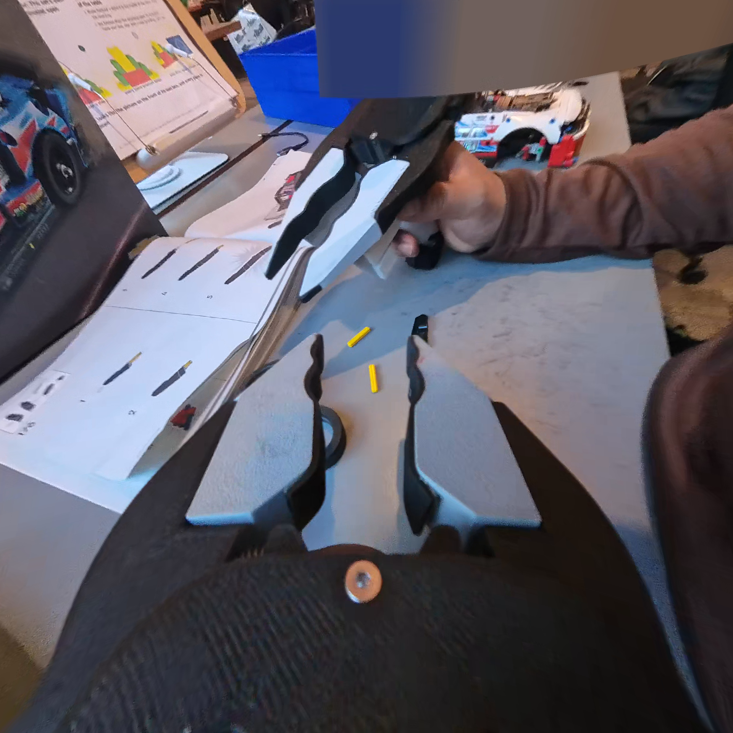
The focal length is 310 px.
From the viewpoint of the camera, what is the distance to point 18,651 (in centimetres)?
15.4

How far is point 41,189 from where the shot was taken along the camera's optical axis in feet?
0.868

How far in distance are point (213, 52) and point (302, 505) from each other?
2.377ft

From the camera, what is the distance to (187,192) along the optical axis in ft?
1.587

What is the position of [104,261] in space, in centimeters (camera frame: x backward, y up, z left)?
(-31.8, 10.8, 27.1)

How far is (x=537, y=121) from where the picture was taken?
1.170 feet

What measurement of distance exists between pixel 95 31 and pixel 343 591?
24.81 inches

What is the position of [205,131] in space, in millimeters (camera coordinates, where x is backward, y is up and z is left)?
(-449, 343, 234)

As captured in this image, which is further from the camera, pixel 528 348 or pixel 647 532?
pixel 528 348

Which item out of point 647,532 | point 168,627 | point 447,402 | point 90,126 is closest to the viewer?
point 168,627

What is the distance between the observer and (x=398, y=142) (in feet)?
0.616

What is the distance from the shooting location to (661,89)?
87.7 centimetres

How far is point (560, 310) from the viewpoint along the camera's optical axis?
0.802ft

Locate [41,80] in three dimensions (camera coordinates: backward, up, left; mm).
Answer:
(-247, 229, 261)

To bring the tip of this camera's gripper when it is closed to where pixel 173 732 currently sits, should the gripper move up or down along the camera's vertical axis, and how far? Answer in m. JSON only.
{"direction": "down", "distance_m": 0.059}

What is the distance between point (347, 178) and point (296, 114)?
57.3 cm

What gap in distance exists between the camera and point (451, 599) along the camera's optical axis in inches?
1.88

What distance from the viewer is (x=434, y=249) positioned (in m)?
0.282

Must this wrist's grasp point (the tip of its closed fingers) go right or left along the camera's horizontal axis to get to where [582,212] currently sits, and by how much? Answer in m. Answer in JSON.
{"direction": "right", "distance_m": 0.172}

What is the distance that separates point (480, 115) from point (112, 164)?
412 millimetres

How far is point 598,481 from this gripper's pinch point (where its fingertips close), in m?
0.150

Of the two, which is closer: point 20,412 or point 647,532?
point 647,532

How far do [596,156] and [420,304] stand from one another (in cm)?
34.0

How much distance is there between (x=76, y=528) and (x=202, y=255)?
9.46 inches

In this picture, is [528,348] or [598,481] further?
[528,348]

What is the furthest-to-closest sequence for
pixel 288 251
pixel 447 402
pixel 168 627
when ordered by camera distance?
pixel 288 251 > pixel 447 402 > pixel 168 627

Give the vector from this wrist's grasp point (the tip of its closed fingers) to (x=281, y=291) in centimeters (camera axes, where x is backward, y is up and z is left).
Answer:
(-10.5, 4.7, 7.1)
